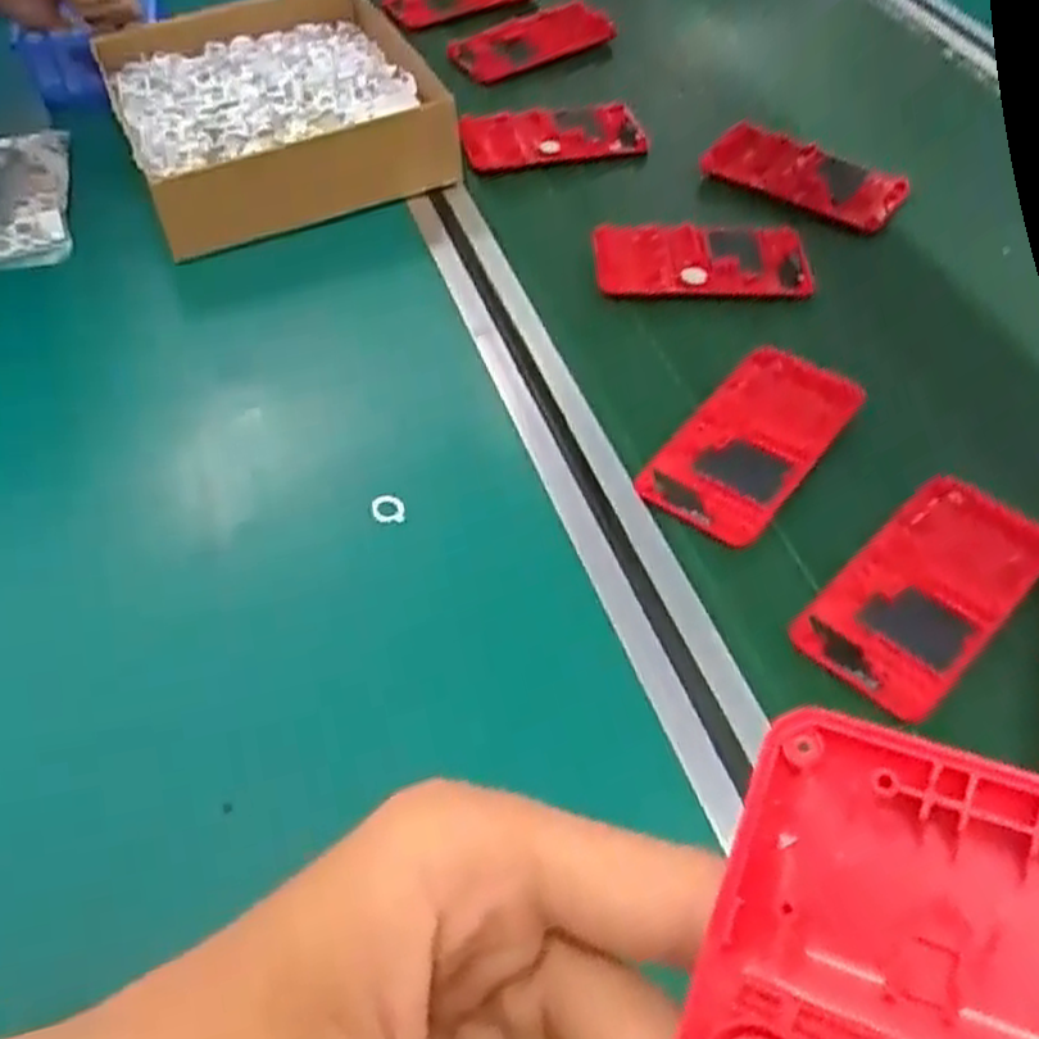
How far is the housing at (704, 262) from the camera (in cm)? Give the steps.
Edges: (593, 260), (807, 260)
True span ≈ 12.5 cm
Span in the image = 807 − 593 = 214 px
Focal length ≈ 1010 px
Distance = focal length × true span / span in the image = 1010 × 12.5 / 214 = 59.0 cm
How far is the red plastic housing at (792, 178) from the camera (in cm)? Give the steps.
Edges: (711, 144), (896, 212)
True span ≈ 12.6 cm
Span in the image = √((896 − 711)² + (212 − 144)²) = 197 px
Distance = focal length × true span / span in the image = 1010 × 12.6 / 197 = 64.6 cm
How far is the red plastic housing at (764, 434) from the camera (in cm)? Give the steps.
Edges: (812, 363), (685, 523)
True span ≈ 9.9 cm
Span in the image = √((812 − 685)² + (523 − 363)²) = 204 px
Distance = focal length × true span / span in the image = 1010 × 9.9 / 204 = 49.0 cm
